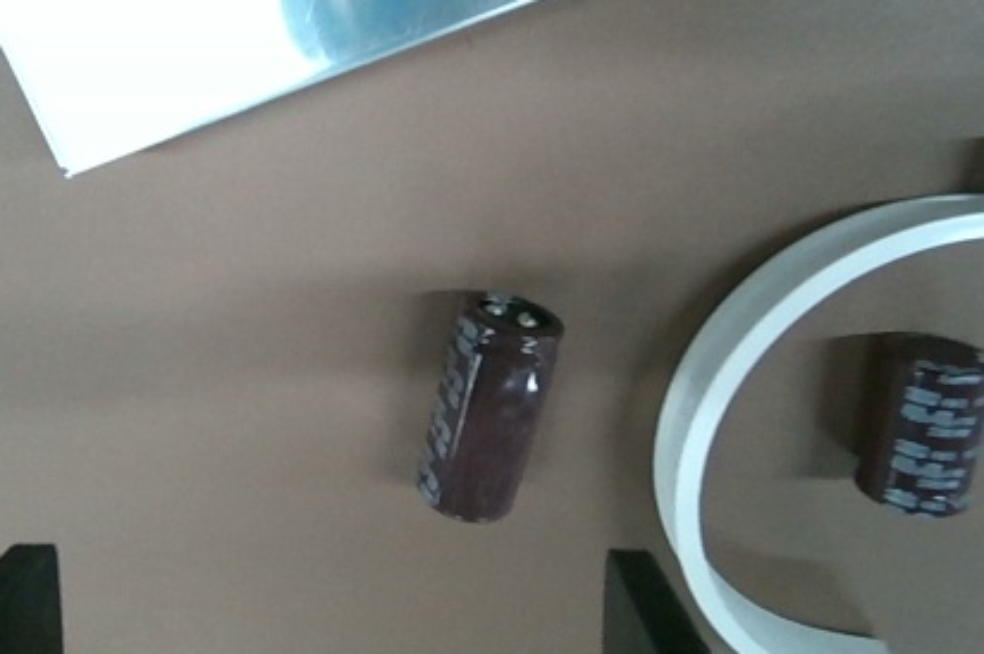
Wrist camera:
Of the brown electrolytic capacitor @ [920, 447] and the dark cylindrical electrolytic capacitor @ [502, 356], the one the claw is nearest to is the dark cylindrical electrolytic capacitor.
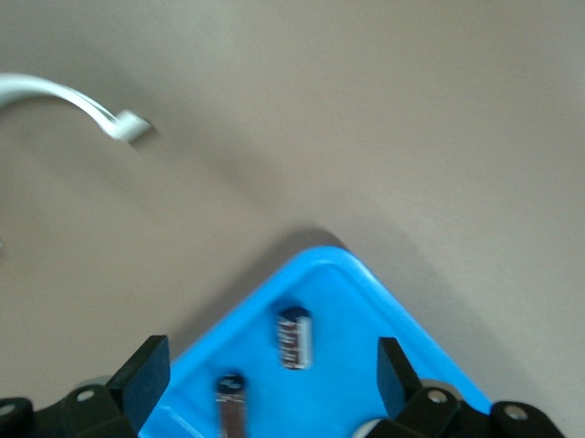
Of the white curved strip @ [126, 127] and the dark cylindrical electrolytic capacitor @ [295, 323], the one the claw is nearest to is the dark cylindrical electrolytic capacitor.
